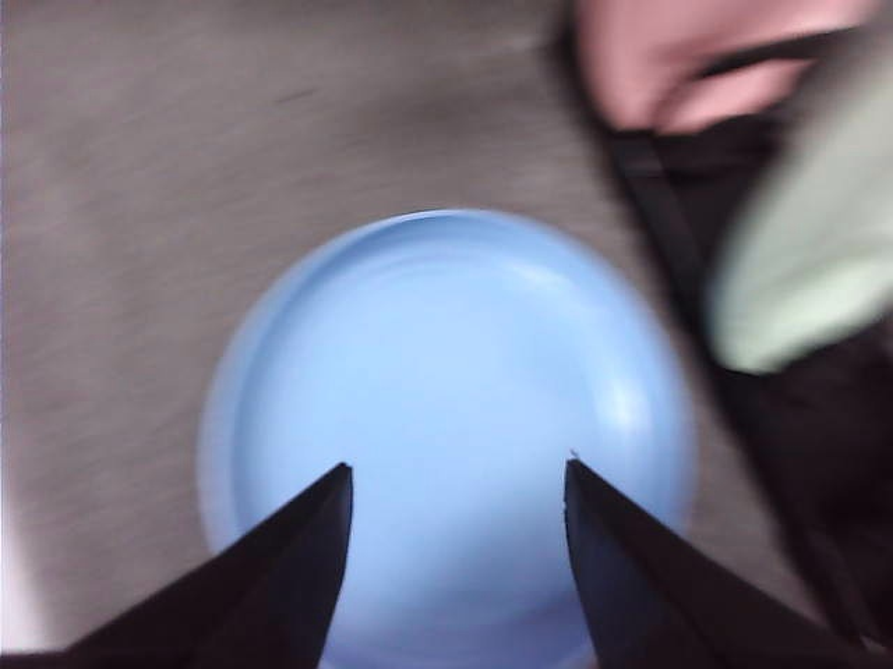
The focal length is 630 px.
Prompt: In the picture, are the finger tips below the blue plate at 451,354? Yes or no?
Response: Yes

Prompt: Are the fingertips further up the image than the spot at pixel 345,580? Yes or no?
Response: Yes

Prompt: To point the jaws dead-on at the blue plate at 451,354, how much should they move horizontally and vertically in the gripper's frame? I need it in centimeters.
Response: Left 0.3 centimeters; down 4.2 centimeters

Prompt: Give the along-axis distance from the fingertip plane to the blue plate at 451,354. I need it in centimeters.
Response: About 16.1 centimeters

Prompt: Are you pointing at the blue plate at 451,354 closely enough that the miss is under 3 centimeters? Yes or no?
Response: No

